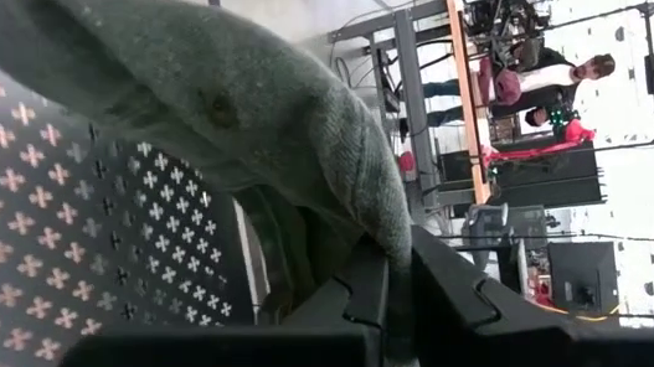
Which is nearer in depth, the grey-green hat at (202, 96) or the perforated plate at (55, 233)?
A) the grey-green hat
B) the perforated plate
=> A)
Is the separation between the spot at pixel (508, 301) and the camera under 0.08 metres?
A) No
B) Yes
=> B)
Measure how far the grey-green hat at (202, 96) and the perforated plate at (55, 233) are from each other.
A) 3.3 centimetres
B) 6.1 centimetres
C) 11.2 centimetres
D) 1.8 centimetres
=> C)
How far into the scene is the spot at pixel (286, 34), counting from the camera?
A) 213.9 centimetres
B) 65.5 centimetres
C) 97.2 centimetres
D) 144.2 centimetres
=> A)
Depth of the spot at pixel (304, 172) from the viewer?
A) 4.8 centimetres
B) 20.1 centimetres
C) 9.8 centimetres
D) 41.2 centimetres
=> C)
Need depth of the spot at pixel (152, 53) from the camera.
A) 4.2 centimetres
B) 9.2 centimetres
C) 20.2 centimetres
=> B)
